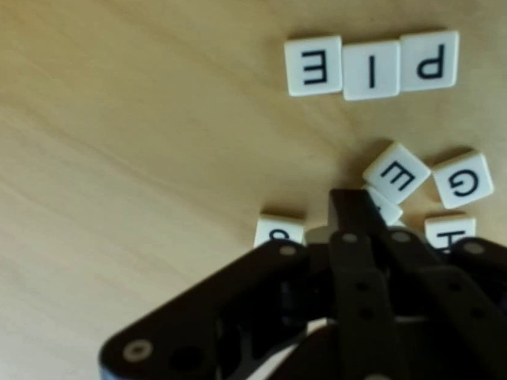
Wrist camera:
Operator: Looking at the picture, what's the actual width of the block at pixel column 313, row 54 in centimetres? A rough figure will do. Number only.
Robot: 2
Operator: Where along the depth axis is the block at pixel column 313, row 54, counting from the camera in centimetres? A rough figure will do. Number only.
Robot: 15
Operator: Width of the tile at pixel column 370, row 59 please. Answer in centimetres. A rough figure will do. Number only.
Robot: 2
